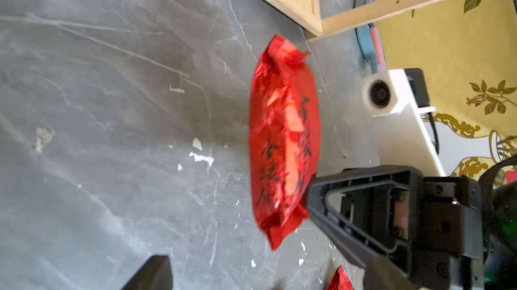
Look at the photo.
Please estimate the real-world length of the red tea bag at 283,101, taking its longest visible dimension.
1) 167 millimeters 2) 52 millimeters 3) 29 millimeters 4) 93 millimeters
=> 4
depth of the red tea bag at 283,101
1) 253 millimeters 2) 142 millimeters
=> 2
